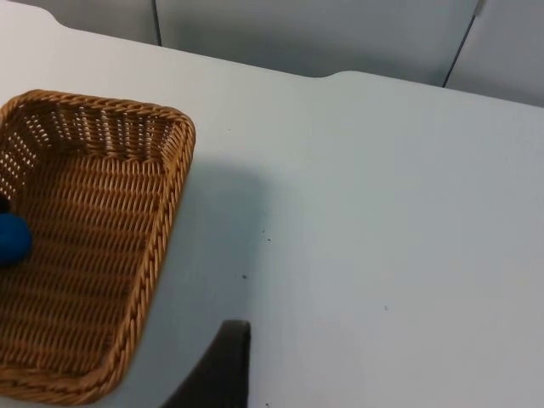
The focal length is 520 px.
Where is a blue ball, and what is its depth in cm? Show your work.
Position in the image: (15, 237)
Endpoints: (16, 216), (16, 262)
Apparent size = 262 - 216 = 46 px
Actual size ≈ 4.2 cm
Distance from the camera = focal length × actual size / apparent size = 520 × 4.2 / 46 = 47.5 cm
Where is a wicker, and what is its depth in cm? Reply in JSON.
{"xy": [95, 167], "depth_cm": 54.0}
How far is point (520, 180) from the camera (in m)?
0.610
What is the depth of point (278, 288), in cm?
49.6
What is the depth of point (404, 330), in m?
0.485
